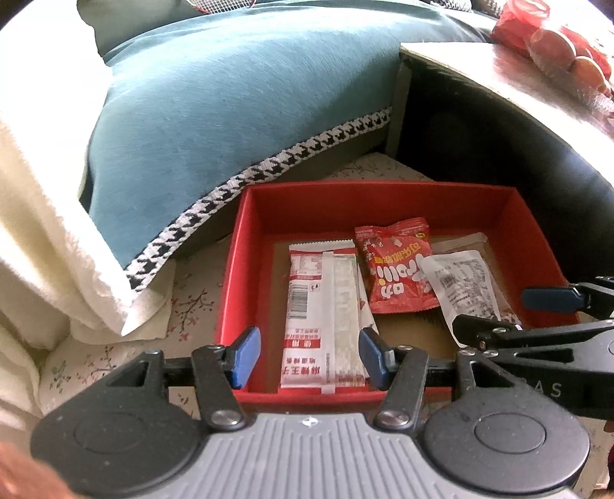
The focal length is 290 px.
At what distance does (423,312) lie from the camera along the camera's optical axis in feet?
0.783

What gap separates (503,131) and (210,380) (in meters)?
0.325

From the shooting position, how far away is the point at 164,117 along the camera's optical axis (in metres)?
0.177

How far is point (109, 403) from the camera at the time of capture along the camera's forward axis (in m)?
0.054

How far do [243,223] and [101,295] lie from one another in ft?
0.414

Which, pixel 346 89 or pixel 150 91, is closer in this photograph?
pixel 150 91

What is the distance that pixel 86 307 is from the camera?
173mm

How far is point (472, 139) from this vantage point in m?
0.267

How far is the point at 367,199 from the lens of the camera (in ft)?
0.852

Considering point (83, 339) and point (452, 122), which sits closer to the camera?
point (83, 339)

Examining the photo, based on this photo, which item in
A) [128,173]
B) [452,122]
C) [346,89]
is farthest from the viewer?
[452,122]

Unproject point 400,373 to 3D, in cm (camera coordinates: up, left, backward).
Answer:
(-3.4, -2.9, -8.3)

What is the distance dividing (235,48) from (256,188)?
0.151m

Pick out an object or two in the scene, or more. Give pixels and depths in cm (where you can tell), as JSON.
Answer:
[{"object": "white printed packet", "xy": [460, 291], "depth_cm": 21.1}, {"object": "red packet", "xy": [395, 268], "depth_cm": 25.2}, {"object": "white blanket", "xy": [42, 215]}, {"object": "teal cushion", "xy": [238, 114], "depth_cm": 20.2}, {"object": "red box", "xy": [345, 204], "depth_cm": 26.4}, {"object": "long white-and-red packet", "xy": [322, 318], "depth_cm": 21.2}]

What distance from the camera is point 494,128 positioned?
0.231 metres

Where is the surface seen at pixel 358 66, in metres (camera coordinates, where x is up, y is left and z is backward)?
(0.207, -0.052, -0.243)

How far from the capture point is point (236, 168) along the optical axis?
0.225 meters

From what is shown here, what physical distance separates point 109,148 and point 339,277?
0.221 metres
